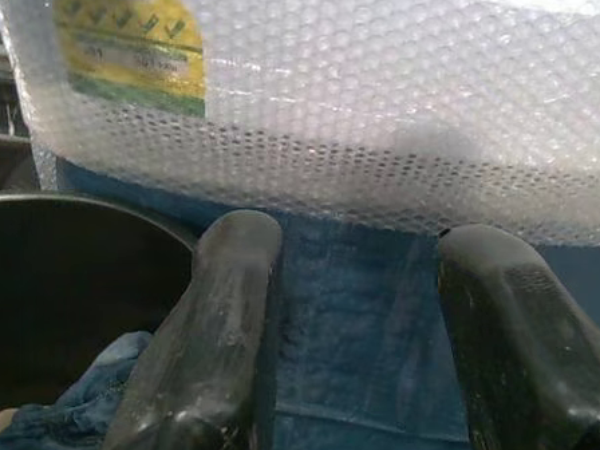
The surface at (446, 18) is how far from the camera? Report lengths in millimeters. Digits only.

247

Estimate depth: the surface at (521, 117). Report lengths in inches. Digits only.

11.0

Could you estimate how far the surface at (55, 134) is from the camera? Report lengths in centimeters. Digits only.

34.2

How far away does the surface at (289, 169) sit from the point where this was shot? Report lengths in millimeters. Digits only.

324

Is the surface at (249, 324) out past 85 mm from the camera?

nope

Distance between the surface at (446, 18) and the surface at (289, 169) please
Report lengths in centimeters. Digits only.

12.6

